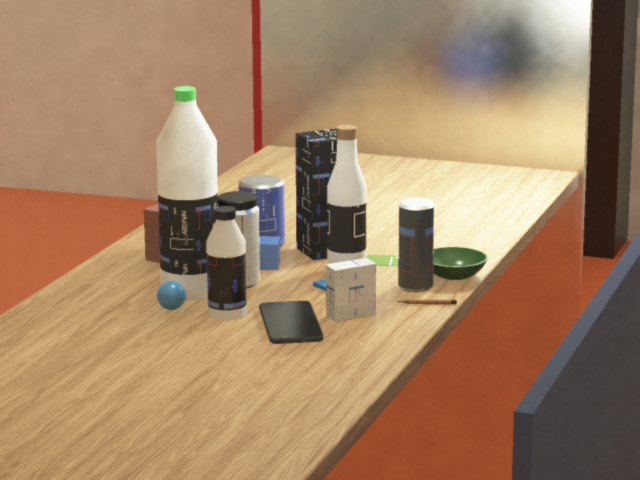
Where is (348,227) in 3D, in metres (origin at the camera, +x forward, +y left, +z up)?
(2.844, -0.043, 0.019)

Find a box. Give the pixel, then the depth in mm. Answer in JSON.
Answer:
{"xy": [350, 289], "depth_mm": 2676}

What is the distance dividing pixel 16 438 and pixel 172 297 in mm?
480

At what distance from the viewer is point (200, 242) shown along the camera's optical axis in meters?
2.751

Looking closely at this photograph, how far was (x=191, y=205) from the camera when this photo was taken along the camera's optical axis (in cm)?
273.0

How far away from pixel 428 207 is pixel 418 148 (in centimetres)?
79.2

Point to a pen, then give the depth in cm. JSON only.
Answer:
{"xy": [428, 301], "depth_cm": 274.8}

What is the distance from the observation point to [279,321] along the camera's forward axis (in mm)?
2659

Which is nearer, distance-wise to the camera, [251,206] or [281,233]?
[251,206]

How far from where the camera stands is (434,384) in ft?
12.069

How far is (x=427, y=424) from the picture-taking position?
12.168ft

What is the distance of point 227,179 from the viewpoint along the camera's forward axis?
3419 millimetres

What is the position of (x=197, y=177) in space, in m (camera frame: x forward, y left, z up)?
(2.720, 0.178, 0.091)

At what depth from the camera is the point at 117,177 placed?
6.591 meters

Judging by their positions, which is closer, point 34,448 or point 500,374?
point 34,448

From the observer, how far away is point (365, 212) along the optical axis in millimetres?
2858

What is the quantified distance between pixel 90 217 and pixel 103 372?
391.1cm

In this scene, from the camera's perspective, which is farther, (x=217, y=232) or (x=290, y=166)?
(x=290, y=166)

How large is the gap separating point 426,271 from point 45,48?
3.966m
